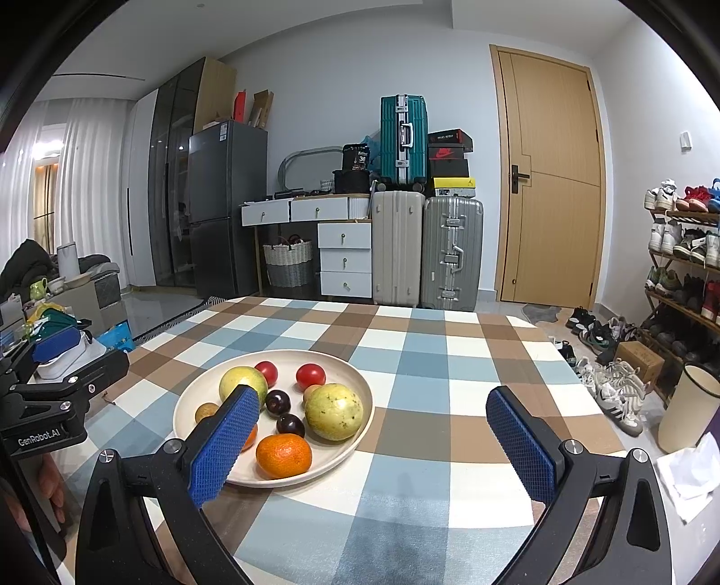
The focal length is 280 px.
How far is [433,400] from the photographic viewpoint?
28.5cm

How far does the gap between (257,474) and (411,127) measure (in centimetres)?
188.9

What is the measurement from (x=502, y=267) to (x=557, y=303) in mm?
686

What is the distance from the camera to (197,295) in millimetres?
2557

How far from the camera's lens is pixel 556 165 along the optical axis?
5.864 ft

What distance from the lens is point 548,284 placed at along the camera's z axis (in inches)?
85.90

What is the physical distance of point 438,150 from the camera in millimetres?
1628

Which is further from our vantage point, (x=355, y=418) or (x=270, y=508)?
(x=355, y=418)

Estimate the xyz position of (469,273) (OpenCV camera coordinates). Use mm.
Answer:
(615, -241, 1683)

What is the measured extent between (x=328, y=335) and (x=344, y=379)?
156 millimetres

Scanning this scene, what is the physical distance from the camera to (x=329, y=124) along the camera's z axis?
6.840ft

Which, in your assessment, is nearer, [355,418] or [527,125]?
[355,418]

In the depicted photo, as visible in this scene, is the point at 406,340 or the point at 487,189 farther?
the point at 487,189

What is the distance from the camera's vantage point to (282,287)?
2084mm

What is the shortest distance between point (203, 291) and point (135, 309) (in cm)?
90.3

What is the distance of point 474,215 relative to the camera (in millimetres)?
1544

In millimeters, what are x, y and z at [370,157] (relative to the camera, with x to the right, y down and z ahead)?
(-16, -1103, 1761)
